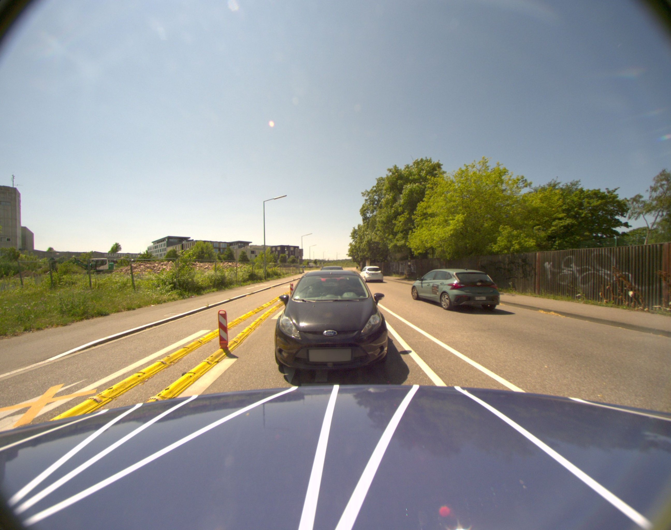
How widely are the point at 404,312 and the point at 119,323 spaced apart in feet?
29.6

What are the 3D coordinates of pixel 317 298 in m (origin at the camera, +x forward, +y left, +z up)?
(5.28, 0.44, -0.69)

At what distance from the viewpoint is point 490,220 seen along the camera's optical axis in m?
15.9

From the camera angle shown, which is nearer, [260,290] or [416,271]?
[260,290]

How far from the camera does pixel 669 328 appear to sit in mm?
5848

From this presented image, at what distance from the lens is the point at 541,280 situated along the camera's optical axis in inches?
421

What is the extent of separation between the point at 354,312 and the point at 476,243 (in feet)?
42.0

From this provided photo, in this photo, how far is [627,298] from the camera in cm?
755

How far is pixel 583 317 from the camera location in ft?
23.4

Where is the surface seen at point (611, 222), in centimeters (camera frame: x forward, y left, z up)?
(4157, -4837, 802)

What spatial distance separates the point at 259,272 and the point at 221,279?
898 centimetres

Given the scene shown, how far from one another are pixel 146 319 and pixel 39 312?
102 inches

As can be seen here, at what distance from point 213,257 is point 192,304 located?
6035cm

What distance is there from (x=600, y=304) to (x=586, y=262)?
5.33ft

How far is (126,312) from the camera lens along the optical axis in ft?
27.3

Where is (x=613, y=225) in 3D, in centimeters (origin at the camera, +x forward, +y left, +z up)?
(4156, -4890, 748)

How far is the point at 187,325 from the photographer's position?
23.0 ft

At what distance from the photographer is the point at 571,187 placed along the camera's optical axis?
48914mm

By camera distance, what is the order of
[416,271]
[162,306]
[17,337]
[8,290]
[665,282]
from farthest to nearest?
[416,271], [8,290], [162,306], [665,282], [17,337]

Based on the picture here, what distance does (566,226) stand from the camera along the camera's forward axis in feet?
158

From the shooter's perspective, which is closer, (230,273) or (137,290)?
(137,290)

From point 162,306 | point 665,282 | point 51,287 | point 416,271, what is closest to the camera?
point 665,282

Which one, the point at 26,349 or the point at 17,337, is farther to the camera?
the point at 17,337
